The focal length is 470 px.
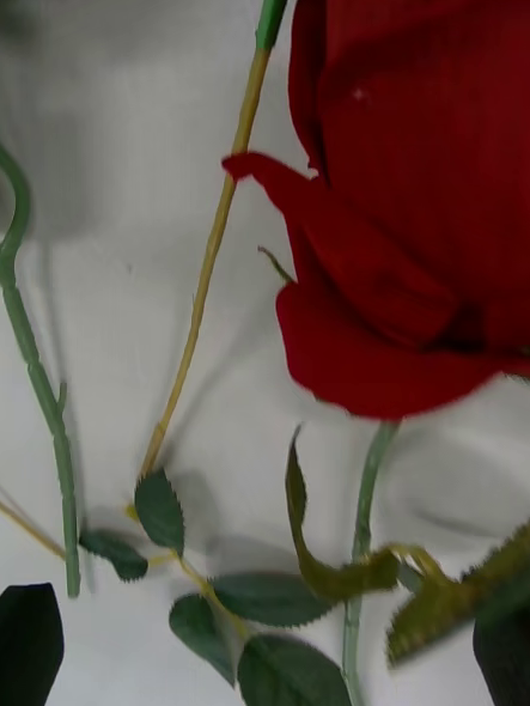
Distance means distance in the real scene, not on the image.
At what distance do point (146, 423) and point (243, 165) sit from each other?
99mm

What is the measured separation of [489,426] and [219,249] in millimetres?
91

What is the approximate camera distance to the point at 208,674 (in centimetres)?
22.2

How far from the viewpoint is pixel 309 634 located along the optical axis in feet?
0.60

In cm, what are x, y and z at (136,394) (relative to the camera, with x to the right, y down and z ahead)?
(-4.7, 1.5, 17.1)

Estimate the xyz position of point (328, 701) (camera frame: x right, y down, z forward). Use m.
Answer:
(0.026, 0.144, 0.188)

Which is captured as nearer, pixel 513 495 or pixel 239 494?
pixel 513 495

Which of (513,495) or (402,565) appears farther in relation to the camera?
(402,565)

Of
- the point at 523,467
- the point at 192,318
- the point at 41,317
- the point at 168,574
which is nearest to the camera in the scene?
the point at 523,467

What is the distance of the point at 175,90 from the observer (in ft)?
0.41

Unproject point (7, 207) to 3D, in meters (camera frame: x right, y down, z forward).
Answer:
(-0.090, -0.051, 0.163)

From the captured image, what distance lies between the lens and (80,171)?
5.76 inches

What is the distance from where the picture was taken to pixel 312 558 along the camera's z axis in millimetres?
161

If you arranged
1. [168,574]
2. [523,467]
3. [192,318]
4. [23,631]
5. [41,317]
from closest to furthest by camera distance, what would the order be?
[23,631]
[523,467]
[192,318]
[41,317]
[168,574]

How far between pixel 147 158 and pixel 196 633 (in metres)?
0.19

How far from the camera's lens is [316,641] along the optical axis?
184 mm

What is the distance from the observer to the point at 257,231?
132 millimetres

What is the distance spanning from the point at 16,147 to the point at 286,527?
158 millimetres

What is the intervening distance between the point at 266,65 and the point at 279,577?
0.17 m

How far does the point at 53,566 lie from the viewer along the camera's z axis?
238mm

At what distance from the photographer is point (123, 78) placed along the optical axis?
0.428 ft

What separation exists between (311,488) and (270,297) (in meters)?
0.07

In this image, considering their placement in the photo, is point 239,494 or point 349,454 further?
point 239,494
